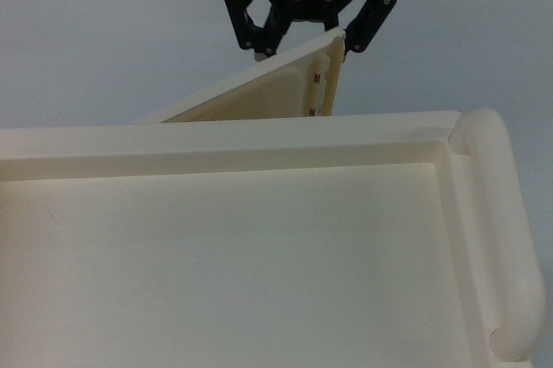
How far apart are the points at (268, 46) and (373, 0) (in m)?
0.093
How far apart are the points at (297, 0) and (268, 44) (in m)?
0.052
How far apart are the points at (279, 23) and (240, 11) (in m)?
0.032
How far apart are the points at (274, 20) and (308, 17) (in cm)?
2.8
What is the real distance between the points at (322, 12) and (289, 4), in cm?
3.2
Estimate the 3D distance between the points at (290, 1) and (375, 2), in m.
0.072
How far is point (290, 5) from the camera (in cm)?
53.9
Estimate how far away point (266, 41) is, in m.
0.574
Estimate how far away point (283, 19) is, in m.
0.552
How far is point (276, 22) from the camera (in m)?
0.554
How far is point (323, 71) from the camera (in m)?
0.620
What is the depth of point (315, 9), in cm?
55.4
